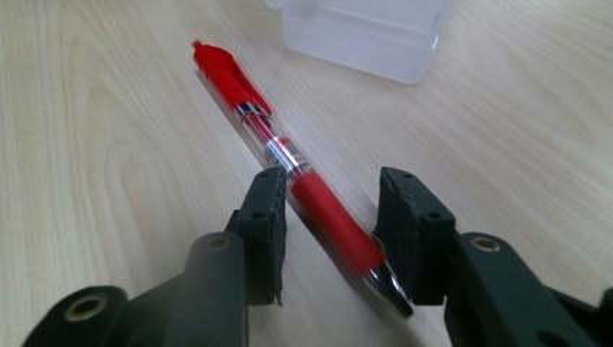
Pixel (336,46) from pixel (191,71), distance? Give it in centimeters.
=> 7 cm
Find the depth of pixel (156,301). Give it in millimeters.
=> 60 mm
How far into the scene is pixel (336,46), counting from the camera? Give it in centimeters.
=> 15 cm
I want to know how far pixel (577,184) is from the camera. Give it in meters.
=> 0.12 m
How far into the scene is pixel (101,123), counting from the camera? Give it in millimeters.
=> 142 mm
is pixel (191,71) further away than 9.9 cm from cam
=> yes
